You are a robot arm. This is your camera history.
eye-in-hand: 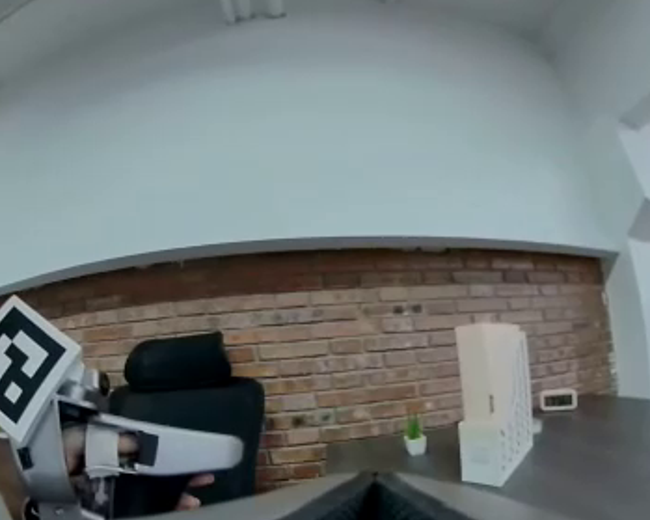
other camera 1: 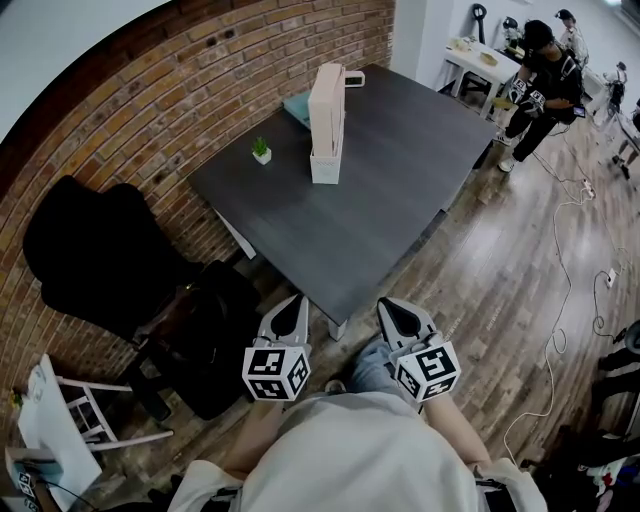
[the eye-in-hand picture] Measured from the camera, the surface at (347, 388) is 87.1 cm away.
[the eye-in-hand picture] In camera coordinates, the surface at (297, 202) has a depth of 96.8 cm.
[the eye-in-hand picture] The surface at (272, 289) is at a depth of 99.3 cm.
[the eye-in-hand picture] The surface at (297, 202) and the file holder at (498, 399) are 82.4 cm apart.
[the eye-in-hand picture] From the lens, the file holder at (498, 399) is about 42.2 cm away.
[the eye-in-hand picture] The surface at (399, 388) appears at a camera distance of 86.8 cm.
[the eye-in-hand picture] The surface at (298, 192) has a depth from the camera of 98.1 cm.
